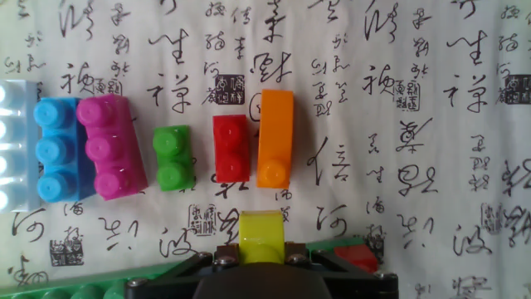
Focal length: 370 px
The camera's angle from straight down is 3°.
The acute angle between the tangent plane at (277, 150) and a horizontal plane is 13°.
